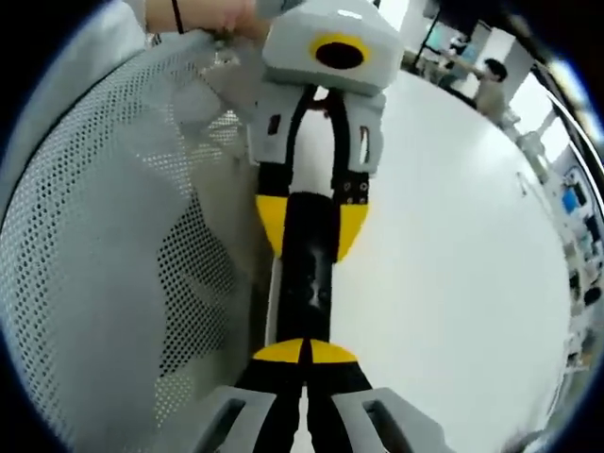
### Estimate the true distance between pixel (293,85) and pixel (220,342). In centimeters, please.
Just about 18.4 cm.

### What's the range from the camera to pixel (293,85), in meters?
The depth is 0.094 m.

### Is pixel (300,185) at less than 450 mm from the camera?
yes

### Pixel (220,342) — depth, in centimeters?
12.9 cm.

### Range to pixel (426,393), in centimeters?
Roughly 11.8 cm from the viewpoint.

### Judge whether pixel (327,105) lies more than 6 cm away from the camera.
yes

